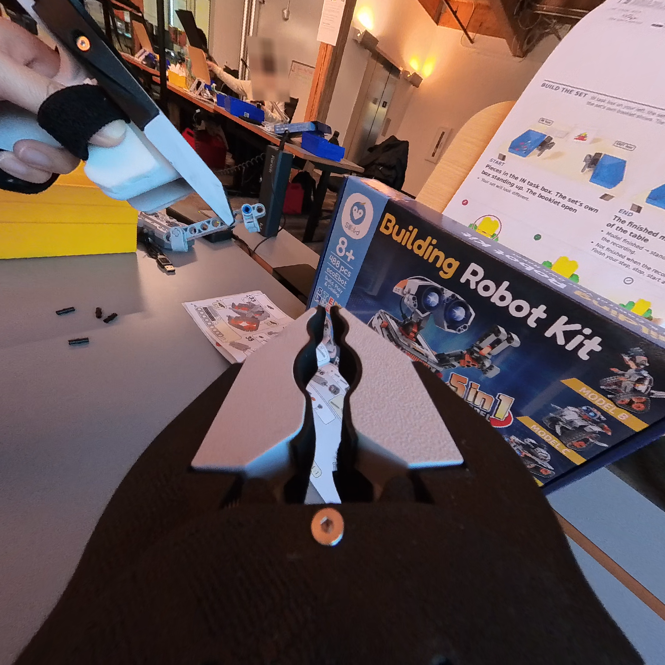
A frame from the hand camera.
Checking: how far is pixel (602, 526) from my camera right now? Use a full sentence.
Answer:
The camera is separated from pixel (602, 526) by 33.1 centimeters.
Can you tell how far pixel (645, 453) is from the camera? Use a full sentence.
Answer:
The photo places pixel (645, 453) at a depth of 173.4 centimeters.
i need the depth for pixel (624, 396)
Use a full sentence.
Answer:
From the lens, pixel (624, 396) is about 18.0 centimeters away.
